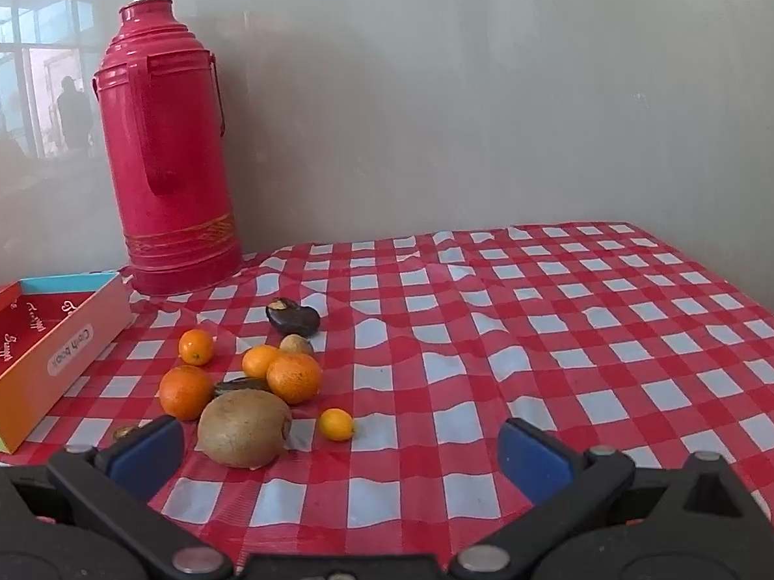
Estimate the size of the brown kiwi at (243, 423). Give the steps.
Real span ~ 5.1 cm
Opposite edges: (235, 468), (251, 388)
Apparent span = sqrt((251 - 235)**2 + (468 - 388)**2) = 82 px
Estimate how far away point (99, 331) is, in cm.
44.0
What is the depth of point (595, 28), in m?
0.549
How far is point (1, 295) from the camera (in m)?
0.474
